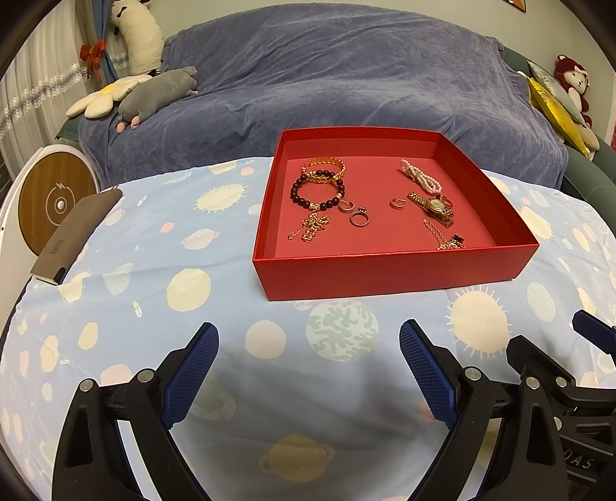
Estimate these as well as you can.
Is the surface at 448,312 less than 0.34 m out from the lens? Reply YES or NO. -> YES
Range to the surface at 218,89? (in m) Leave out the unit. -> 0.88
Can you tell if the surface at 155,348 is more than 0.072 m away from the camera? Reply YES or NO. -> YES
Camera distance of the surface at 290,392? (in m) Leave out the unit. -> 0.14
